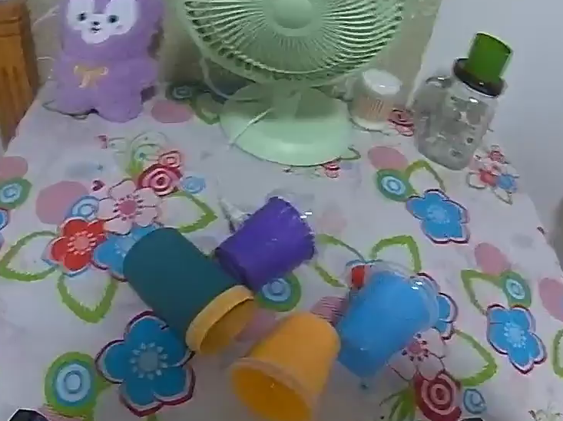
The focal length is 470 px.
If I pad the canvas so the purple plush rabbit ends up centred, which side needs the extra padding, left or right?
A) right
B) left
B
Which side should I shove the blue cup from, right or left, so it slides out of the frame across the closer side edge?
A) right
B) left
B
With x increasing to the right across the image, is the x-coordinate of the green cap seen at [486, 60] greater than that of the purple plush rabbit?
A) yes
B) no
A
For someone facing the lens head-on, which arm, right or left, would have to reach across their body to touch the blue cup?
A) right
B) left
A
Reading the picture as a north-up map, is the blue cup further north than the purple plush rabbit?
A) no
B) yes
A
